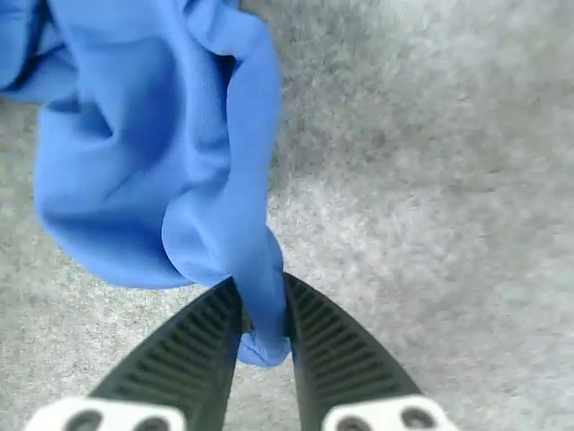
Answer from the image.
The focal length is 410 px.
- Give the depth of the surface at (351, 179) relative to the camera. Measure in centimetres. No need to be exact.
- Its depth is about 22 centimetres.
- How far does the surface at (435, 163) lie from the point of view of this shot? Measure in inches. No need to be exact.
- Roughly 9 inches from the viewpoint.
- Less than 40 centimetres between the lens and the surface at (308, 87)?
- Yep.
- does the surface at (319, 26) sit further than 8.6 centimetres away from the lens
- Yep.
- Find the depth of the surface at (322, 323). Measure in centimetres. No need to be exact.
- Looks like 11 centimetres.
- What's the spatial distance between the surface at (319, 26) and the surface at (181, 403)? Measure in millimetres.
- Close to 179 millimetres.
